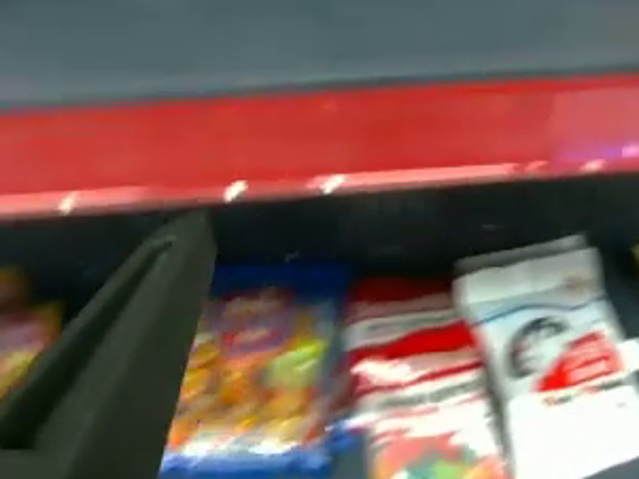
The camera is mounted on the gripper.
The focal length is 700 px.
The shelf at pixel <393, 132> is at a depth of 11 in.
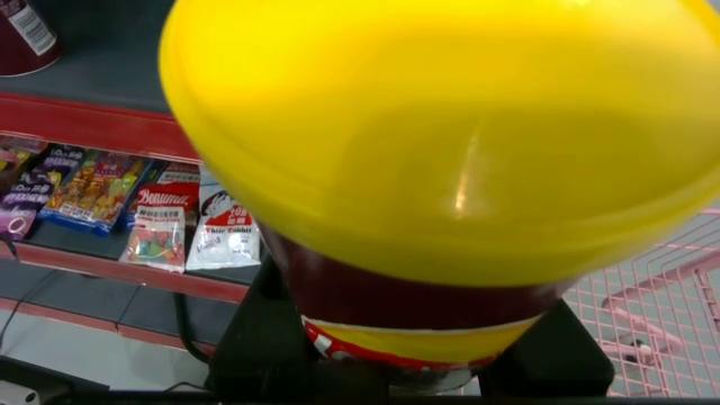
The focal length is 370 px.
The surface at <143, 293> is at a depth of 42 in.
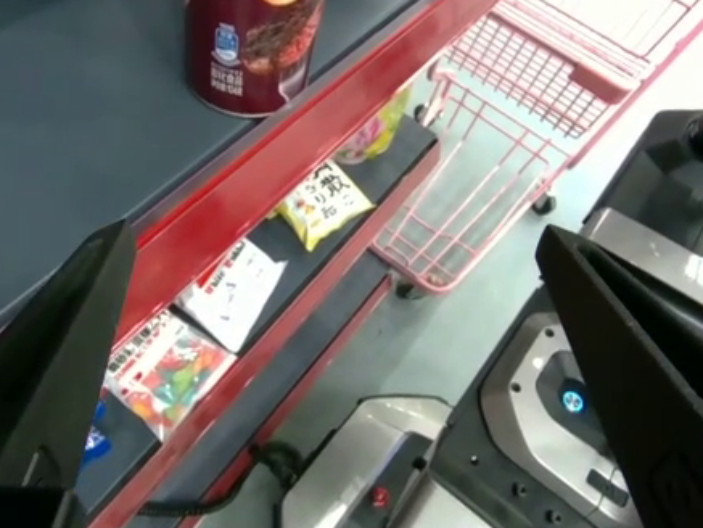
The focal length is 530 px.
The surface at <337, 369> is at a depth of 48 in.
